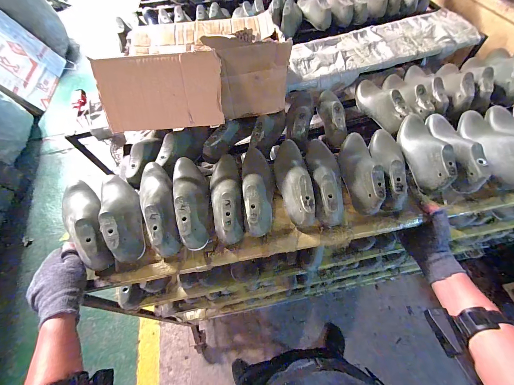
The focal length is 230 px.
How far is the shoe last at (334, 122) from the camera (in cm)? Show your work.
Opposite edges: (323, 91), (340, 146)
Real span ~ 18.0 cm
Span in pixels = sqrt((340 - 323)**2 + (146 - 91)**2) = 58 px
Distance from the camera = focal length * real span / span in pixels = 230 * 18.0 / 58 = 71.4 cm
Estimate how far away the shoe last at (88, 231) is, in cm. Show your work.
Opposite edges: (75, 181), (96, 271)
Real span ~ 19.1 cm
Span in pixels = sqrt((96 - 75)**2 + (271 - 181)**2) = 92 px
Distance from the camera = focal length * real span / span in pixels = 230 * 19.1 / 92 = 47.8 cm
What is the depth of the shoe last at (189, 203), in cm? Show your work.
Opposite edges: (189, 158), (194, 251)
Real span ~ 21.0 cm
Span in pixels = sqrt((194 - 189)**2 + (251 - 158)**2) = 93 px
Distance from the camera = focal length * real span / span in pixels = 230 * 21.0 / 93 = 51.9 cm
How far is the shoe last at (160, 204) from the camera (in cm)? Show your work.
Opposite edges: (151, 161), (166, 258)
Real span ~ 21.2 cm
Span in pixels = sqrt((166 - 151)**2 + (258 - 161)**2) = 98 px
Distance from the camera = focal length * real span / span in pixels = 230 * 21.2 / 98 = 49.8 cm
